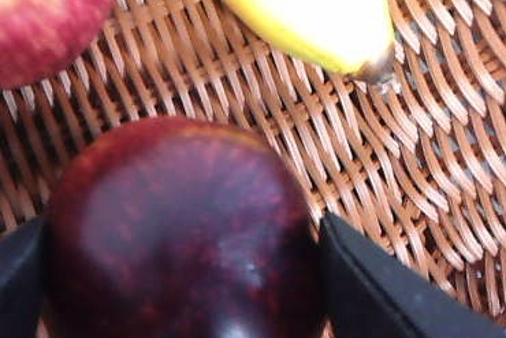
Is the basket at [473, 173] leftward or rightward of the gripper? right
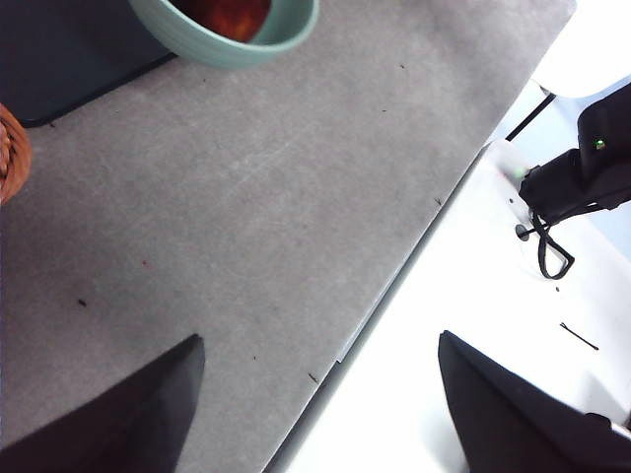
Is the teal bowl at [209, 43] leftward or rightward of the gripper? left
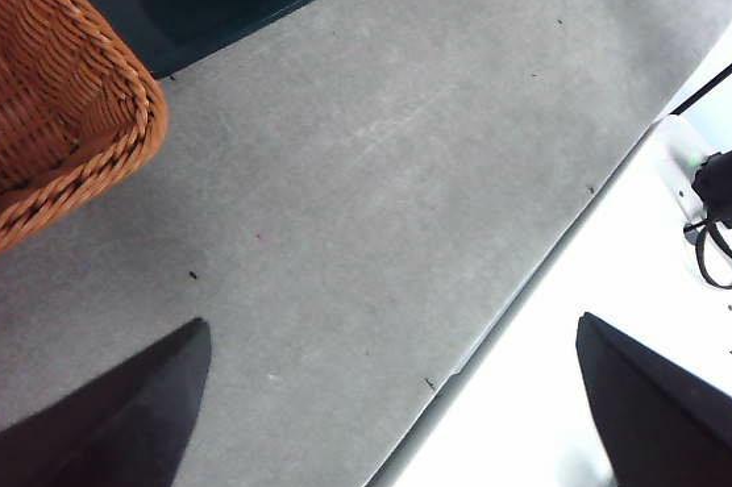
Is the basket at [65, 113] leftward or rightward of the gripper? left
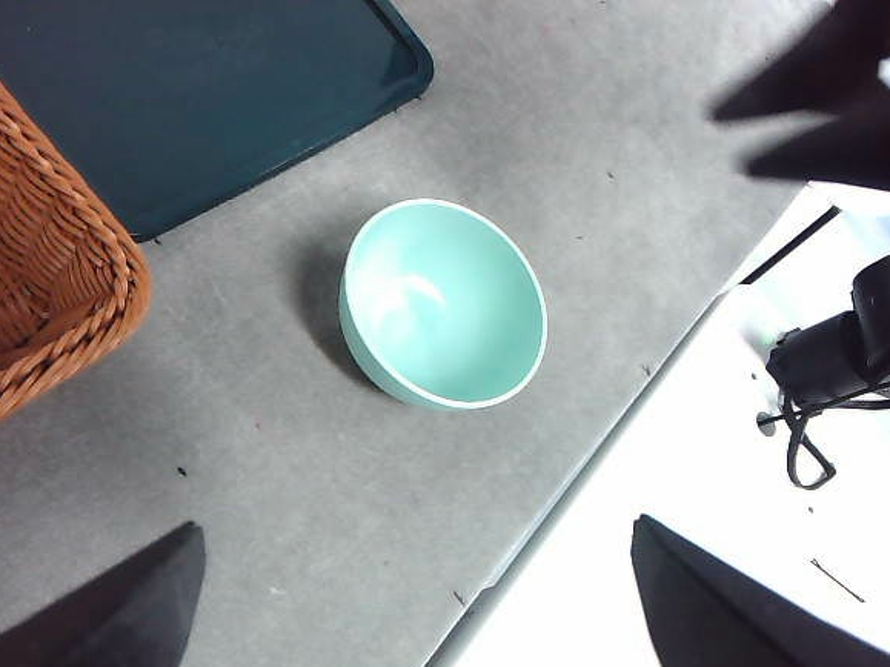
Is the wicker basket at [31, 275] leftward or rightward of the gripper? left
